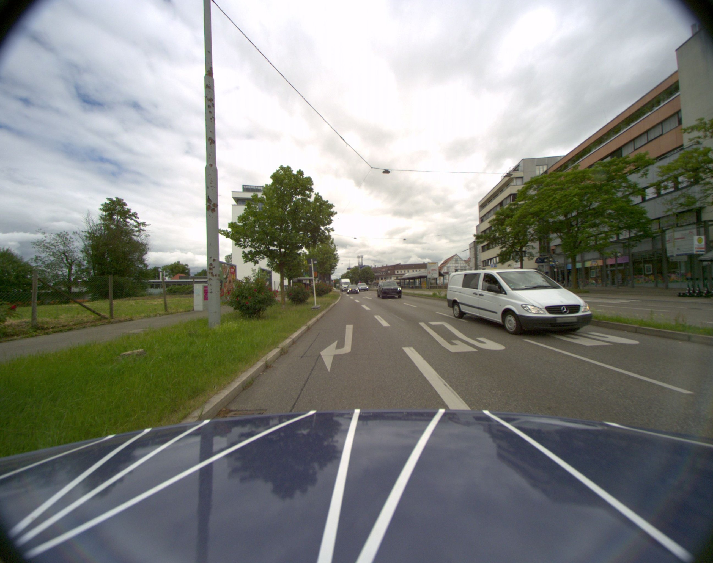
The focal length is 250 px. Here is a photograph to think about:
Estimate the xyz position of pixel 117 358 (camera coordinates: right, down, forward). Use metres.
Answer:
(-4.44, 1.37, 4.63)

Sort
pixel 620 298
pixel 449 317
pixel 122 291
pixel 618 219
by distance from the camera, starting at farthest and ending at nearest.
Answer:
pixel 122 291
pixel 618 219
pixel 620 298
pixel 449 317

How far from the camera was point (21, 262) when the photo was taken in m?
25.7

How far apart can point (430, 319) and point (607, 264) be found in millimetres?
33749

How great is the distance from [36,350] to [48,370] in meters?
3.37

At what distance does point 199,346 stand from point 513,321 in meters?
8.14

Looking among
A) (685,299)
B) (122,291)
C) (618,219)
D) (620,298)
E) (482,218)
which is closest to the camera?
(685,299)

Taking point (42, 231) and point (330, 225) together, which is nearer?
point (330, 225)

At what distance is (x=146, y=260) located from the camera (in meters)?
38.8

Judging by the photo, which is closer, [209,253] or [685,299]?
[209,253]

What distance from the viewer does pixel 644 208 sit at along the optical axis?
2354 cm

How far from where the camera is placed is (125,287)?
112 feet

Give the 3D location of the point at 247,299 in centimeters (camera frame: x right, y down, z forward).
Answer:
(-421, 58, 951)

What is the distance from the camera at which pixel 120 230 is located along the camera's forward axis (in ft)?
116

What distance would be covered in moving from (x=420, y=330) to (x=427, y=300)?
12.8 meters

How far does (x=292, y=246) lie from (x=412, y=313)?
733 centimetres

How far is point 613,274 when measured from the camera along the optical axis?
3286cm

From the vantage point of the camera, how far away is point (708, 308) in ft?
44.4

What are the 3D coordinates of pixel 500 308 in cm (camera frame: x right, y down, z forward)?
(417, 71, 733)

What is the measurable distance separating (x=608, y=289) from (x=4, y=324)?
3910cm

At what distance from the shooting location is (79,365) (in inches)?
181

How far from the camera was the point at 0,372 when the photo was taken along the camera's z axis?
4.32 meters

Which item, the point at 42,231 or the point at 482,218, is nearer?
the point at 42,231
